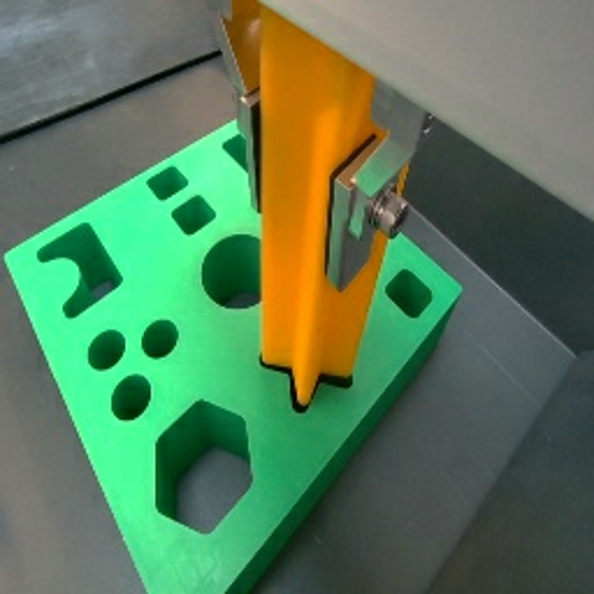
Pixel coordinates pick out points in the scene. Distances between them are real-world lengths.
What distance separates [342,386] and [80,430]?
14.5cm

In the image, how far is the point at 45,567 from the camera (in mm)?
206

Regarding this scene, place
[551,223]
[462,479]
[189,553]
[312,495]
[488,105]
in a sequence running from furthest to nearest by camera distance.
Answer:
[551,223]
[462,479]
[312,495]
[189,553]
[488,105]

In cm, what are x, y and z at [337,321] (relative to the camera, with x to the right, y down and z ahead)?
(2.3, 0.9, 17.3)

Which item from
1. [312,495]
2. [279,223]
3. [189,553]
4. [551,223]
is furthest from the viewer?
[551,223]

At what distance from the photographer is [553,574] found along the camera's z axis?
6.84 inches

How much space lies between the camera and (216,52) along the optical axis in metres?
0.50

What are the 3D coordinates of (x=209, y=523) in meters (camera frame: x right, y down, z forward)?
(-0.049, 0.103, 0.218)

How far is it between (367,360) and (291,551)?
0.10m

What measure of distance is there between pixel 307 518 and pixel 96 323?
6.31 inches

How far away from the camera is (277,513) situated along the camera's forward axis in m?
0.18

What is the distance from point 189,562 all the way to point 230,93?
16.06 inches

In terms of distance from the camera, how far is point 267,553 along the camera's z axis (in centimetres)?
18.8

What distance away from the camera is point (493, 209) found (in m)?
0.31

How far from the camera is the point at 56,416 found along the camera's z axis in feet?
0.81

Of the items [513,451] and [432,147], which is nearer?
[513,451]

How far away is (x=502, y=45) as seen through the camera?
5.8 cm

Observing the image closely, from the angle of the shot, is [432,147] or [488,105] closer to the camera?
[488,105]

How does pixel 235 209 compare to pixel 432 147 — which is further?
pixel 432 147

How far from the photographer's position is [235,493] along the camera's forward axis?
22.7 centimetres

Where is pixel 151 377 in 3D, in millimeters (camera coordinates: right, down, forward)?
(-80, 35, 210)

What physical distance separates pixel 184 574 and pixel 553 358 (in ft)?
0.95

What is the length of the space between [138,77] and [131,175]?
0.454 feet
